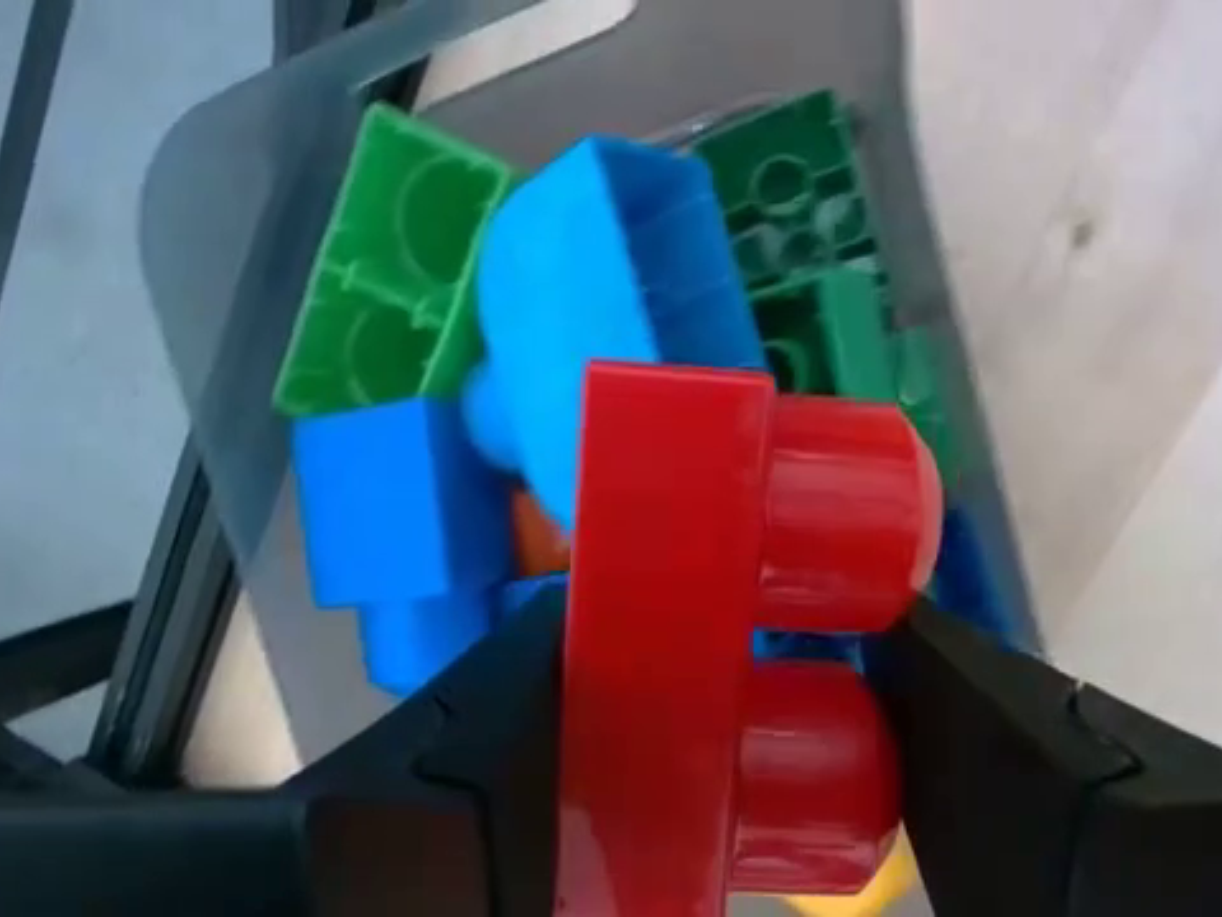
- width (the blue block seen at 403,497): 4.1 centimetres
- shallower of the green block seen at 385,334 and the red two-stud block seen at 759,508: the red two-stud block
